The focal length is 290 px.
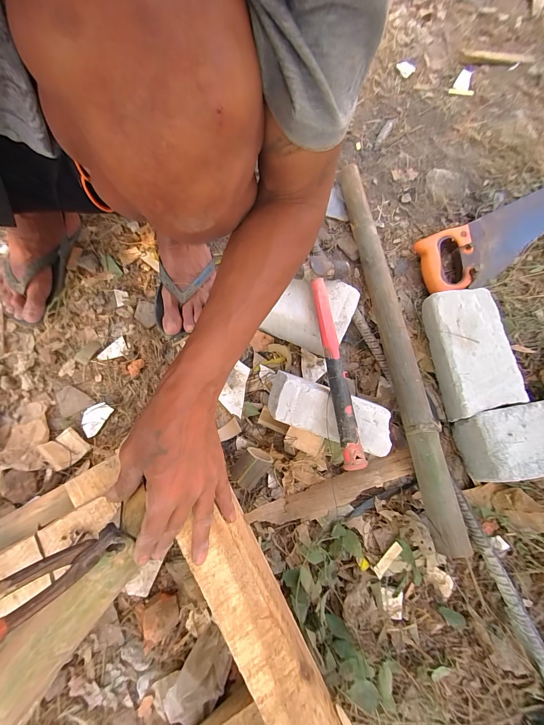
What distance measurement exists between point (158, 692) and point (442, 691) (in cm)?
39.1

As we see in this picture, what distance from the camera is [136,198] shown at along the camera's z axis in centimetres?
18.3

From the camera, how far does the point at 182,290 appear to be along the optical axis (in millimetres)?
530

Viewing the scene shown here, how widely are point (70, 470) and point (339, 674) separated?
493 millimetres

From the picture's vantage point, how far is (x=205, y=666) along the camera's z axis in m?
0.400

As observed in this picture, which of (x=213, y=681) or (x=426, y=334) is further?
(x=426, y=334)

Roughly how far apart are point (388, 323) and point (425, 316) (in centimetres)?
9.4

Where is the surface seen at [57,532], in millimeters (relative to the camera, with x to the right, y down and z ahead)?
(-222, 177, 304)

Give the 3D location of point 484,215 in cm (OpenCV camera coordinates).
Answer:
(43.5, -30.2, 60.0)

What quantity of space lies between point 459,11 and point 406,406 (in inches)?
44.32

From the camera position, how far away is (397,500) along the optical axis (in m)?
0.483

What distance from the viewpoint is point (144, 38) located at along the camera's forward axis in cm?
12.8

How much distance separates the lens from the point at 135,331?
55.2 cm

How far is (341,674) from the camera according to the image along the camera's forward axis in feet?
1.284

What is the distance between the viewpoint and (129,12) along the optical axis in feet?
0.399

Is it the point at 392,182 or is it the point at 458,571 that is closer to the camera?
the point at 458,571

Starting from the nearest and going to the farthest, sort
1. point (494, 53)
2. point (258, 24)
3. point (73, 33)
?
point (73, 33)
point (258, 24)
point (494, 53)

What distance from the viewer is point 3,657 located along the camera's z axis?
270mm

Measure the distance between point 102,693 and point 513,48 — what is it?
1.570m

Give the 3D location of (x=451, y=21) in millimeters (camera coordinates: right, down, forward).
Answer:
(478, -911, 782)

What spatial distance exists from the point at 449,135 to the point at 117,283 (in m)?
0.800

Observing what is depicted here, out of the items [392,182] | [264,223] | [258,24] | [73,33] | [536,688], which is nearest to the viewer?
[73,33]

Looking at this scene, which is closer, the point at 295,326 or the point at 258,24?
the point at 258,24
